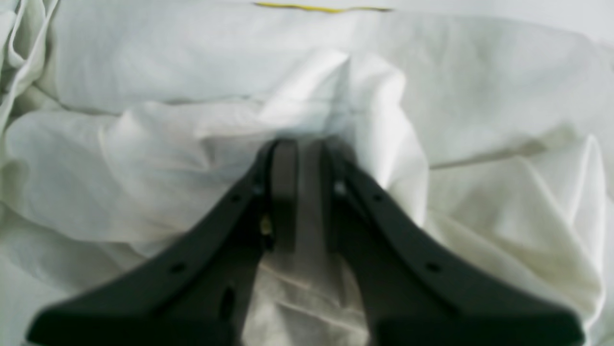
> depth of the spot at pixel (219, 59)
13.2 centimetres
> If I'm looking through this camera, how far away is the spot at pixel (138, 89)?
13.1 centimetres
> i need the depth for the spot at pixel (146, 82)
13.1 centimetres
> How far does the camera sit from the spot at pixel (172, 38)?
13.1 centimetres
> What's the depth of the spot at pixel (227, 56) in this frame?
13.2 centimetres
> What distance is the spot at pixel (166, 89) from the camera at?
13.2 centimetres
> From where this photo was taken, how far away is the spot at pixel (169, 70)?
13.2 centimetres
